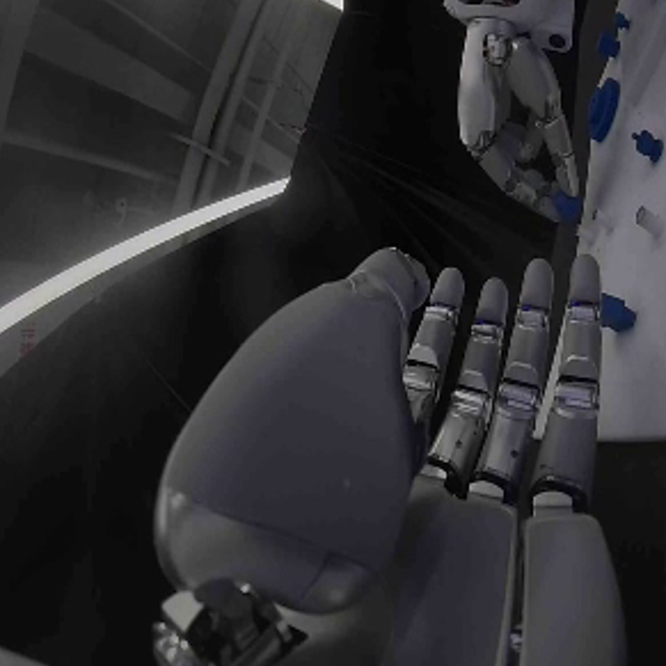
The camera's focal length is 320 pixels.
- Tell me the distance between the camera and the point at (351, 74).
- The camera is 4.4 ft from the point at (351, 74).
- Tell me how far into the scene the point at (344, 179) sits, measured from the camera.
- Roughly 4.6 ft.
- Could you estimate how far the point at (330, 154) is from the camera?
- 4.6 ft or so.
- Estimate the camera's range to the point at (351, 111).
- About 4.5 ft.
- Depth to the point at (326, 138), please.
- I'd say 4.7 ft.
